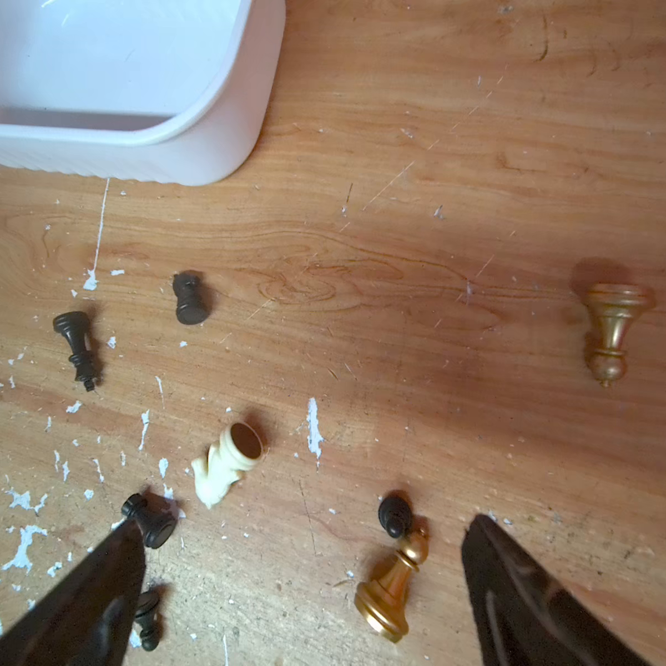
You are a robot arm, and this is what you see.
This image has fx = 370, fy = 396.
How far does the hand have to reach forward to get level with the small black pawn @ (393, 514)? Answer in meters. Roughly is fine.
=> 0.06 m
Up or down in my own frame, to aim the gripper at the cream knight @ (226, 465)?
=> Down
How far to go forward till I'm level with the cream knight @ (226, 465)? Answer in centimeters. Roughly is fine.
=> 8 cm
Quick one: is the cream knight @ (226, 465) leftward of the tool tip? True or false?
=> True
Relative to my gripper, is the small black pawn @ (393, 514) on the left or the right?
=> Right
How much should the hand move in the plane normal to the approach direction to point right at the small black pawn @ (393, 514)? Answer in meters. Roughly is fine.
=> 0.04 m right, 0.07 m down
